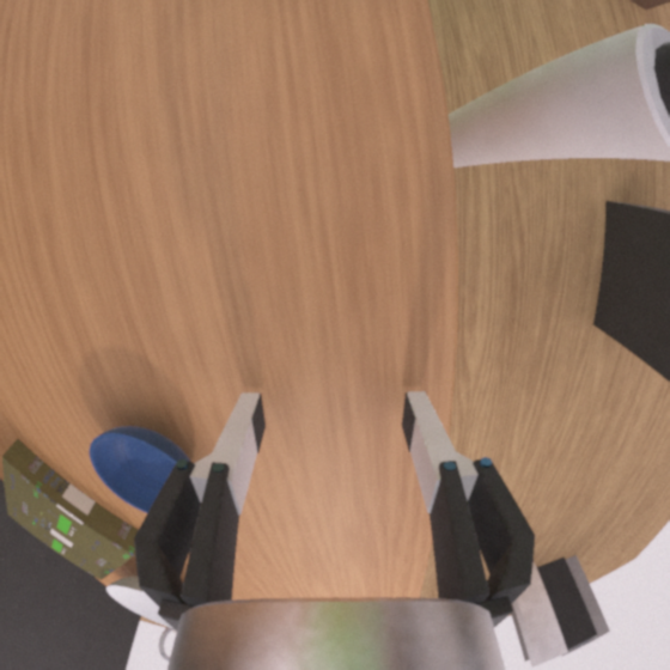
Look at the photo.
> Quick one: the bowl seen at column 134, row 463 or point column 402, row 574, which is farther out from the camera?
That's point column 402, row 574.
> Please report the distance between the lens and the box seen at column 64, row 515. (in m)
I'd estimate 0.204 m.
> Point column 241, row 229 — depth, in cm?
I'd say 13.7 cm.
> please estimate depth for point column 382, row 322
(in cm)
Somewhere near 15.7 cm.
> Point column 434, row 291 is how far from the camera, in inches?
Point column 434, row 291 sits about 5.9 in away.
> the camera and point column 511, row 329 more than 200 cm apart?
no
